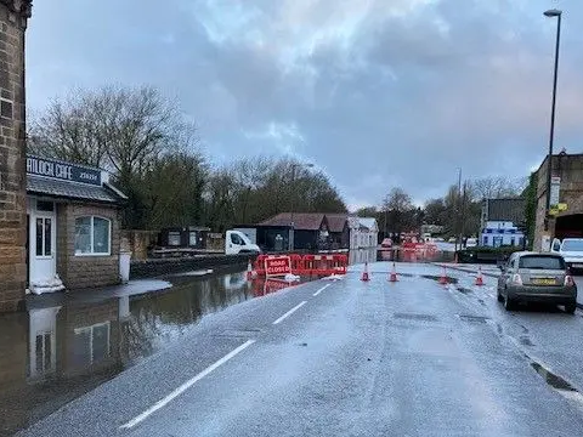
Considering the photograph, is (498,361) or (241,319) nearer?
(498,361)

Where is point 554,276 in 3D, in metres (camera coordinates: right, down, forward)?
(6.62, 1.45, 15.63)

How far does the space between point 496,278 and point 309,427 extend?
24.5 metres

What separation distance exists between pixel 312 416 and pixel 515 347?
5459 mm

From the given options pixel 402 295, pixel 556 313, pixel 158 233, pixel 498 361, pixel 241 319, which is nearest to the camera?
pixel 498 361

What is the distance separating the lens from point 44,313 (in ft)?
44.3

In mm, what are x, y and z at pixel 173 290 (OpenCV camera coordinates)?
(-3817, 2328, 19931)

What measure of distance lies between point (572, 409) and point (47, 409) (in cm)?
556

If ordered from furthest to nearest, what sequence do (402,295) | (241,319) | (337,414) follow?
1. (402,295)
2. (241,319)
3. (337,414)

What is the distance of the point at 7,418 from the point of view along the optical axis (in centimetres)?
612

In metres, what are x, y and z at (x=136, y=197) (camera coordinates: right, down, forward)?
(-10.97, -1.51, 43.78)

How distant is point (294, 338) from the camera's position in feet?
35.4

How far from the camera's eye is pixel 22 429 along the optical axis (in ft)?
18.9

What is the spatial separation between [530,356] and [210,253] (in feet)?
114

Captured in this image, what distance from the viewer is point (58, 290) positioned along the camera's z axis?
18.1 metres

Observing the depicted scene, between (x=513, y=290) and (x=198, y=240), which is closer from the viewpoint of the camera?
(x=513, y=290)

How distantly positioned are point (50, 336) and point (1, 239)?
11.1 ft

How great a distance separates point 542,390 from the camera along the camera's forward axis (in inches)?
294

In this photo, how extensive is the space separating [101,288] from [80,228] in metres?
1.99

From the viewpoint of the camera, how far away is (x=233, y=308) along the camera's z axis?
1528cm

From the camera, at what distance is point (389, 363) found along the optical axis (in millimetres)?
8735

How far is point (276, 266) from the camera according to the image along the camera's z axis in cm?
2818

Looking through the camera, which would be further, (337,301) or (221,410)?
(337,301)
